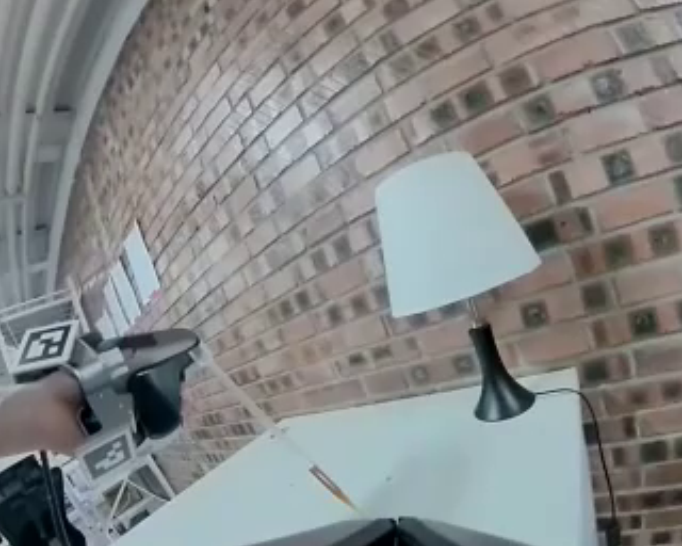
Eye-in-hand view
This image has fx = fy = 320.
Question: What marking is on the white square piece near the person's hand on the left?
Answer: A black-and-white square marker code

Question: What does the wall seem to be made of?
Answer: Brick

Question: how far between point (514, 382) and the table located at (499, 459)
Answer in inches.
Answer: Roughly 5.5 inches.

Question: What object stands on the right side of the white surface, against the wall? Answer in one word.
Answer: Lamp

